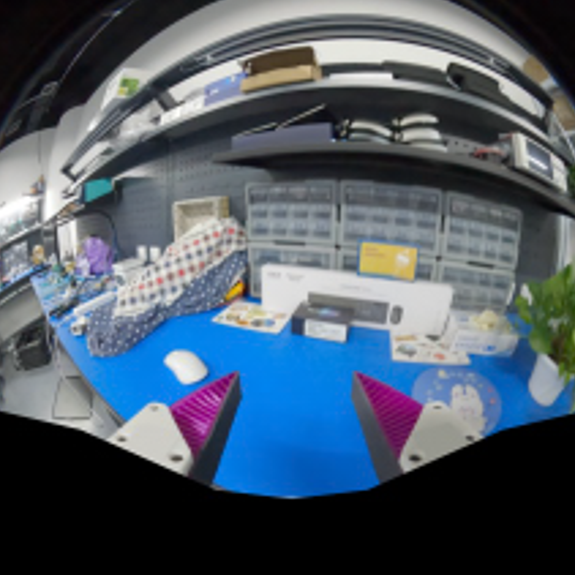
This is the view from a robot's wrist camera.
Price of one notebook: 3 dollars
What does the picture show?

A fisheye view of a cluttered blue workbench with a mouse, boxes, checked and dotted fabric, a potted plant, storage drawers and shelves, with two gripper fingers in front.

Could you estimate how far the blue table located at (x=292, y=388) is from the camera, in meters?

0.418m

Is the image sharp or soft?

Rather soft and low-resolution

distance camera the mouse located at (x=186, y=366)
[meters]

0.420m

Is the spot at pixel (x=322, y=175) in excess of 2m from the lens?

no

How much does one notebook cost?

One notebook costs 3 dollars.

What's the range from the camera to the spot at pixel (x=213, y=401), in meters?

0.114m

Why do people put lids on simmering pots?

A lid keeps heat and steam in, so food cooks with less energy.

